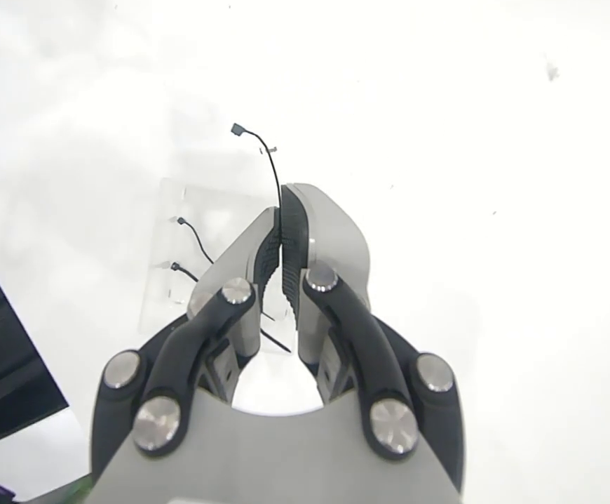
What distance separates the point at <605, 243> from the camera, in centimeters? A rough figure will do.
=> Estimated at 25 centimeters.
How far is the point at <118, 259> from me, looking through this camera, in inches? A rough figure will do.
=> 8 inches.
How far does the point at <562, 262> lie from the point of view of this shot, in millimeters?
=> Roughly 248 millimeters.
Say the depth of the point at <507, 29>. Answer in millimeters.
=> I'd estimate 207 millimeters.
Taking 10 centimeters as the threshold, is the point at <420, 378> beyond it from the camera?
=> No.
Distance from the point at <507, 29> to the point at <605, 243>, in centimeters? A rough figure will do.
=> Around 17 centimeters, point to point.
